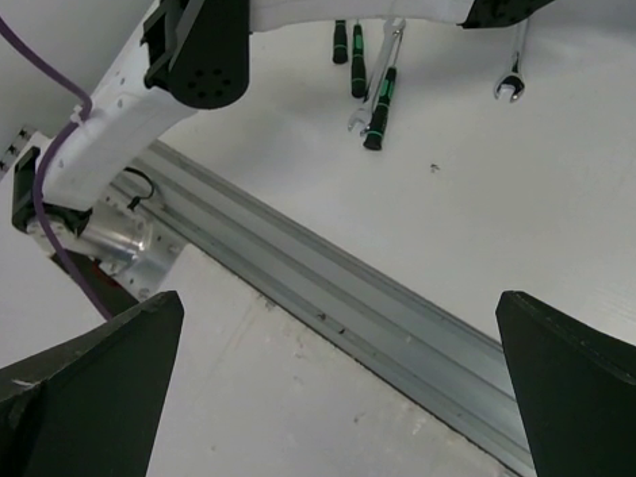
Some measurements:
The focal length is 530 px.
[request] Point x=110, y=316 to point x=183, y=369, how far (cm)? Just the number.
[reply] 13.0
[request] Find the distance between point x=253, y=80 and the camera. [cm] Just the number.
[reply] 66.5
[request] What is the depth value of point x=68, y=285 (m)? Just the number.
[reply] 0.700
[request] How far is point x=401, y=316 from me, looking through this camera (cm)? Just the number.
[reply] 49.0
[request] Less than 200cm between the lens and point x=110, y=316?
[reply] Yes
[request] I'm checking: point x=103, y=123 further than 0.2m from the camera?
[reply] Yes
